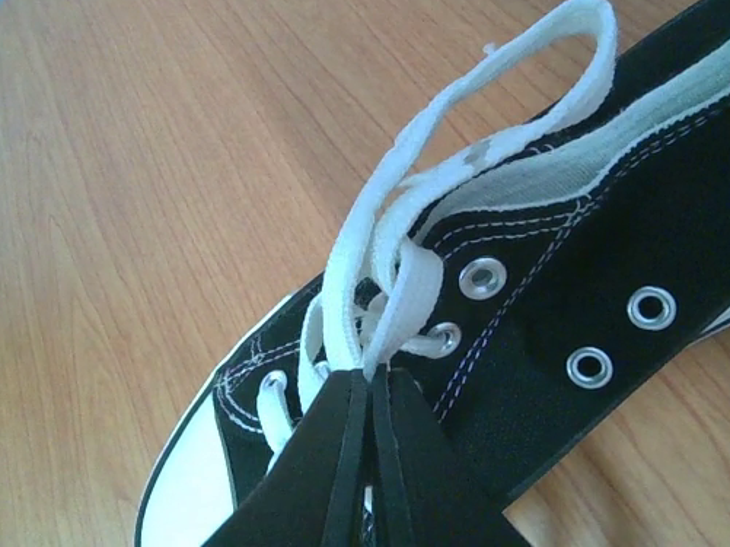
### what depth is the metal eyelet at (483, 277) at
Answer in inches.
roughly 5.0 in

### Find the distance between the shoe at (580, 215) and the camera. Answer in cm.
roughly 11.9 cm

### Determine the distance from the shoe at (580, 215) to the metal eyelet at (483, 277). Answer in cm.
roughly 2.5 cm

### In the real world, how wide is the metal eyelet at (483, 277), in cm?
roughly 1.0 cm

